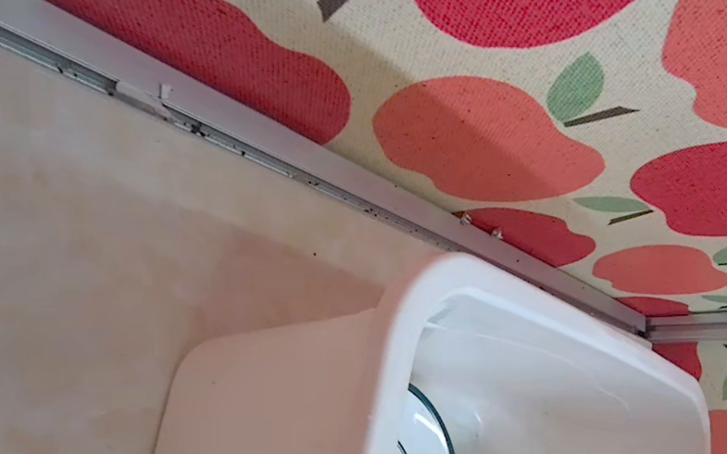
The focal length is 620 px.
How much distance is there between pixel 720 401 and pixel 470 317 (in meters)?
0.689

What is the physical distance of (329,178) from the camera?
0.448 m

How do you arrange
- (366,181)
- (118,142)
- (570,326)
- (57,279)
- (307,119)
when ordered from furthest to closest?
(366,181) → (307,119) → (118,142) → (57,279) → (570,326)

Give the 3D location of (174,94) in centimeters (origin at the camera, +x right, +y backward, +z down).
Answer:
(-10.3, -37.6, -6.6)

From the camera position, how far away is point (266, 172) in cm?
39.3

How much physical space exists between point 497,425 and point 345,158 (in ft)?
0.776

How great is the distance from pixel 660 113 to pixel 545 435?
238 millimetres

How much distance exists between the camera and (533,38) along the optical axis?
33.0cm

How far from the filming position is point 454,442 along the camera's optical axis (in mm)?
478

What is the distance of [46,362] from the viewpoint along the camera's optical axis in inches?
11.56

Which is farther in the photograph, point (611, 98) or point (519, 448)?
point (519, 448)

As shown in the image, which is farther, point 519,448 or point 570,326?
point 519,448

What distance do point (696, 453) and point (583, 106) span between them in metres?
0.227

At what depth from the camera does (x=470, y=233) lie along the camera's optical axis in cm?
56.0

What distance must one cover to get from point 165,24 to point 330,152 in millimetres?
136

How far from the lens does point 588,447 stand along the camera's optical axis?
0.434 meters

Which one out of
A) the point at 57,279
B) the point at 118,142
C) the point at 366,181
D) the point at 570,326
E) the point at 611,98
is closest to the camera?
the point at 570,326

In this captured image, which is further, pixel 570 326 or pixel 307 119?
pixel 307 119

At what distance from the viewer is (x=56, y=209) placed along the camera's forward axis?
12.10 inches

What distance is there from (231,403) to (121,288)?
0.090 meters

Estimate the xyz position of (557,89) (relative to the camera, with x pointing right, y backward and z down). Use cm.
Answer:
(11.7, -36.9, -7.4)

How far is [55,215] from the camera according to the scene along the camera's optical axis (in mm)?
307

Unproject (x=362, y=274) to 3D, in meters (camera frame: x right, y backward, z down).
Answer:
(0.002, -0.435, 0.033)
